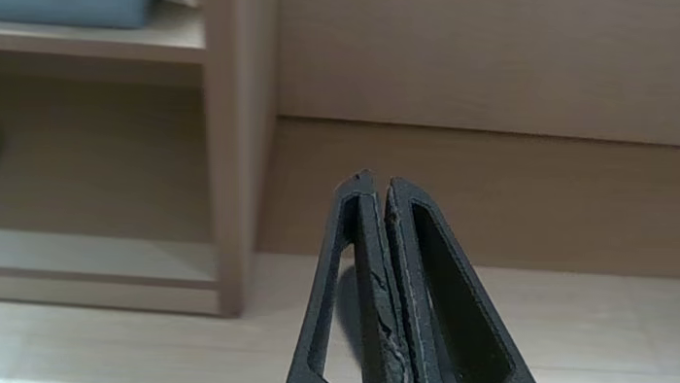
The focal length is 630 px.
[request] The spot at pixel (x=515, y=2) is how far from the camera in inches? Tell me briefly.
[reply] Roughly 45.0 inches.
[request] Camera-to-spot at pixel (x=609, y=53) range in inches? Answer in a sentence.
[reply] It's roughly 47.1 inches from the lens.
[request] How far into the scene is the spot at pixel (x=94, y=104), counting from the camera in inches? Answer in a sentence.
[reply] The camera is 45.5 inches from the spot at pixel (x=94, y=104).
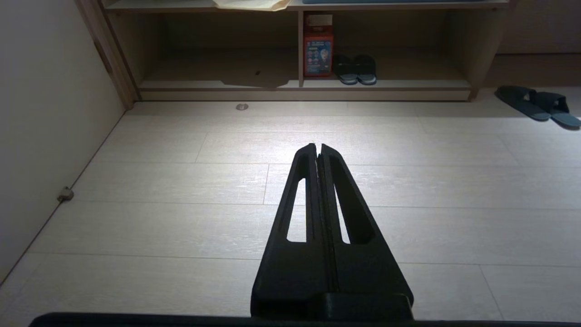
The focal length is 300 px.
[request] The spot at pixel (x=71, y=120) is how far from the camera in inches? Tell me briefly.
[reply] Roughly 42.5 inches.
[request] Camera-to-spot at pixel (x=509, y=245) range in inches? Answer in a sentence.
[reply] It's roughly 33.0 inches from the lens.
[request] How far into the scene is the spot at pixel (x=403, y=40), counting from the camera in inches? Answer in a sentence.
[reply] The camera is 66.4 inches from the spot at pixel (x=403, y=40).
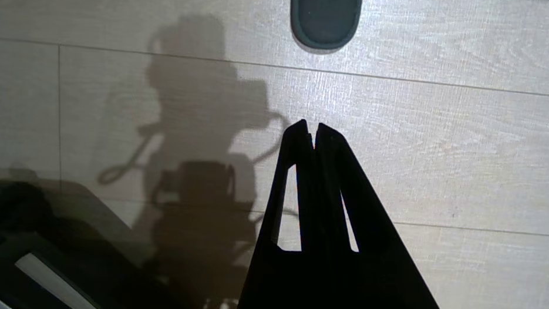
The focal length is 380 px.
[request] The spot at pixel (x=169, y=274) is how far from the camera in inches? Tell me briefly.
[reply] Roughly 21.5 inches.
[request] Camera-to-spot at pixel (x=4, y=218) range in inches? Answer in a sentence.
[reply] It's roughly 16.5 inches from the lens.
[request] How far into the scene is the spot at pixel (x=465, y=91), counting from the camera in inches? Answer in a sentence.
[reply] The camera is 19.1 inches from the spot at pixel (x=465, y=91).
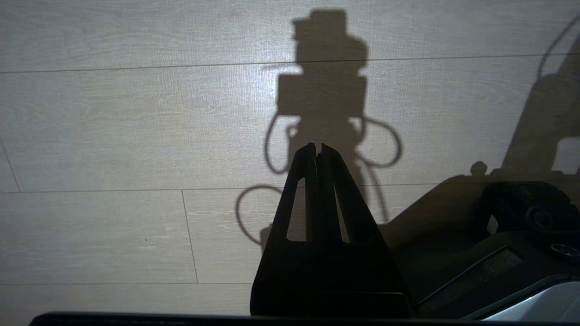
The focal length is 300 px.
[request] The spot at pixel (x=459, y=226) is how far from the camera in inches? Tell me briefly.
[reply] Roughly 20.1 inches.
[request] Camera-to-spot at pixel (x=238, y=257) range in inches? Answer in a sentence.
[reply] It's roughly 21.4 inches from the lens.
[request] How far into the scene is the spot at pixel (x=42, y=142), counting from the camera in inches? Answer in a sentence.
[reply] The camera is 18.9 inches from the spot at pixel (x=42, y=142).
